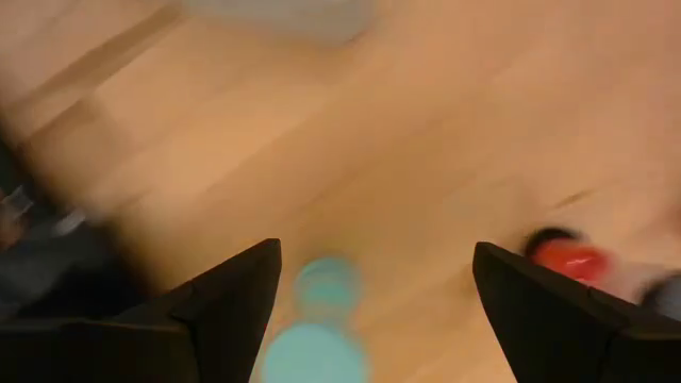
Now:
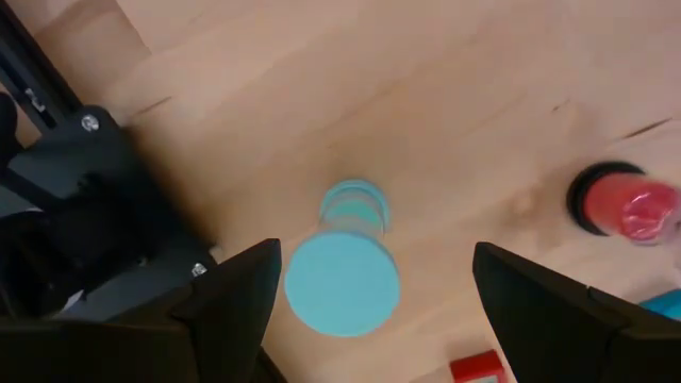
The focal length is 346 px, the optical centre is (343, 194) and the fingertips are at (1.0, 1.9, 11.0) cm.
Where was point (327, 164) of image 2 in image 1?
[301, 242]
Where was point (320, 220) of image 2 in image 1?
[296, 301]
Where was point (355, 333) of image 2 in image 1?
out of view
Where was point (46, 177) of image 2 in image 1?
[23, 277]
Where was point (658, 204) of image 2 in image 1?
[591, 267]
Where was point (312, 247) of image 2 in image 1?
[287, 339]
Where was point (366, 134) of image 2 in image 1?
[335, 214]
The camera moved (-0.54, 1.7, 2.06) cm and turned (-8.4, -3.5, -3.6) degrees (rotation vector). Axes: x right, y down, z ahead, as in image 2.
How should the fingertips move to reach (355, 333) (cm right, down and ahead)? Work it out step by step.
Match in image 1: out of view, so can't triangulate
Estimated depth ≈ 13.4 cm
Right of the camera = (x - centre x) * depth / focal length = (355 - 343) * 13.4 / 346 = 0.5 cm
Down from the camera = (y - centre y) * depth / focal length = (333 - 194) * 13.4 / 346 = 5.4 cm
Offset = (right, down, depth) - fingertips = (0.5, 5.4, 13.4) - (1.0, 1.9, 11.0) = (-0.5, 3.5, 2.4) cm
Would closing now pinch that exact spot? no
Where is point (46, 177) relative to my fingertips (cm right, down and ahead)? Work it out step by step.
Match in image 1: (23, 277)
Lens distortion: small, but the point shifts too little to triangulate reliably
Estimated depth ≈ 20.1 cm
Right of the camera ≈ -17.6 cm
Down from the camera ≈ -1.0 cm
Offset = (right, down, depth) - fingertips = (-17.6, -1.0, 20.1) - (1.0, 1.9, 11.0) = (-18.6, -2.9, 9.1) cm
Would closing now pinch that exact spot? no
